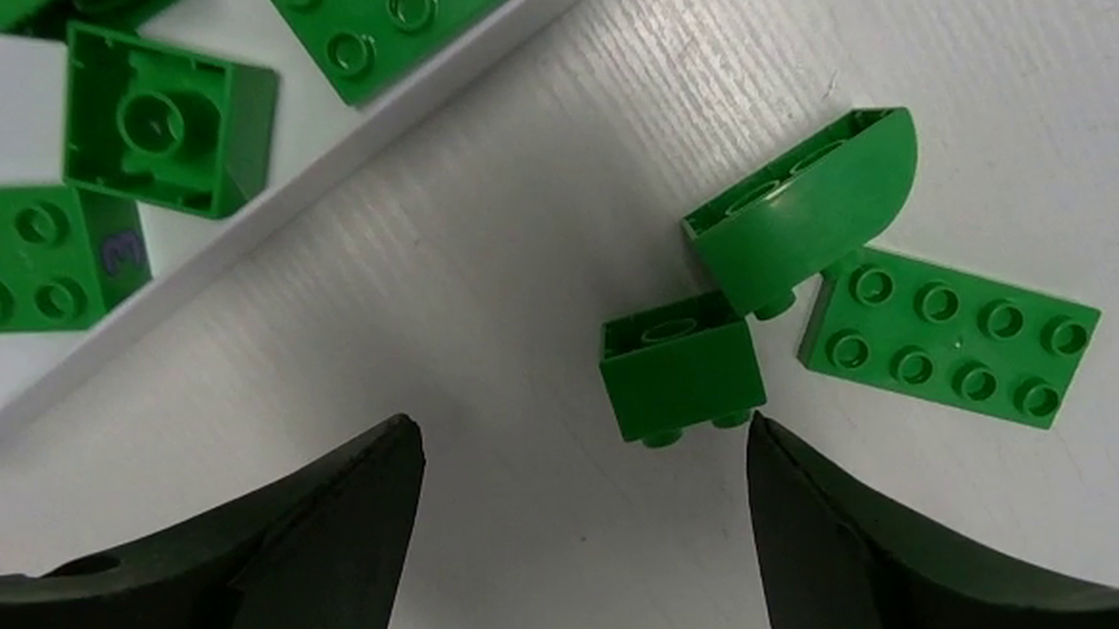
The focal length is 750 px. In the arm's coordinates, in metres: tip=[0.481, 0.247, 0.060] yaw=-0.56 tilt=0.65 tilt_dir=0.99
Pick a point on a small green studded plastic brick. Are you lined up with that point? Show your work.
Small green studded plastic brick: pixel (906, 326)
Going straight down, the gripper lands at: (587, 376)
Error right in the image ≈ 0.075 m
Error up in the image ≈ 0.016 m
Image right, in the arm's axes = (cos(yaw), sin(yaw)) = (cos(-0.56), sin(-0.56)) = (0.847, -0.531)
Image up, in the arm's axes = (-sin(yaw), cos(yaw)) = (0.531, 0.847)
Move = error right × image right + error up × image up = 0.075 × (0.847, -0.531) + 0.016 × (0.531, 0.847) = (0.072, -0.026) m
Goal = tip + move = (0.481, 0.247) + (0.072, -0.026) = (0.553, 0.221) m
Distance to move = √(0.072² + (-0.026)²) = 0.077 m
Lined up (within 0.02 m)? 0.077 ≥ 0.02, so no
